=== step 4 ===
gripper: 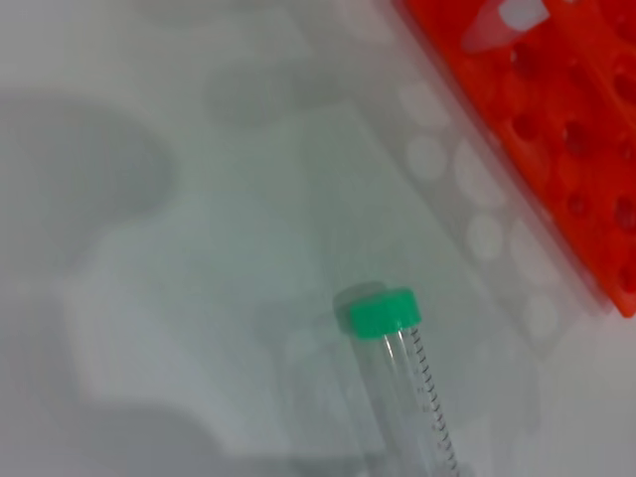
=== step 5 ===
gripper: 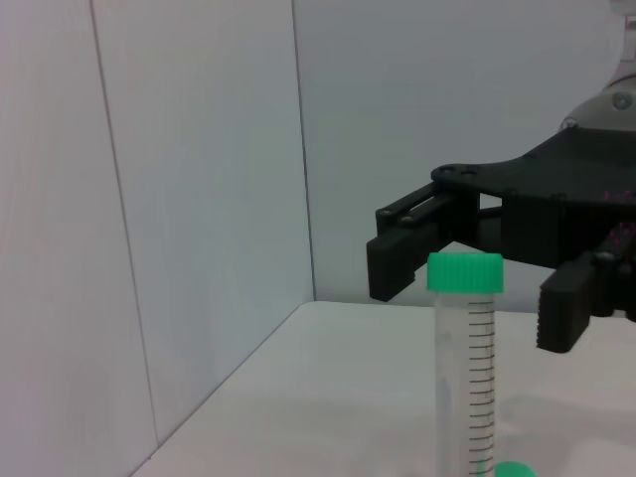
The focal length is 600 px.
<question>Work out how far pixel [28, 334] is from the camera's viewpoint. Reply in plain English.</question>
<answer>About 40 centimeters.</answer>
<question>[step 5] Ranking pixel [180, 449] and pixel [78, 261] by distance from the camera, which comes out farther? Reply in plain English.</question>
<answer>The more distant is pixel [180, 449].</answer>
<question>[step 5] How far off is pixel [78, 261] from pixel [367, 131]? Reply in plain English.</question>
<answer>Somewhere around 45 centimeters.</answer>
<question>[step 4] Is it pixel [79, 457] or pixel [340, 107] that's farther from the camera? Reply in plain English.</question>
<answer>It's pixel [340, 107].</answer>
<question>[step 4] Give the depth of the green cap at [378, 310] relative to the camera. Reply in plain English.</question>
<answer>19 centimeters from the camera.</answer>
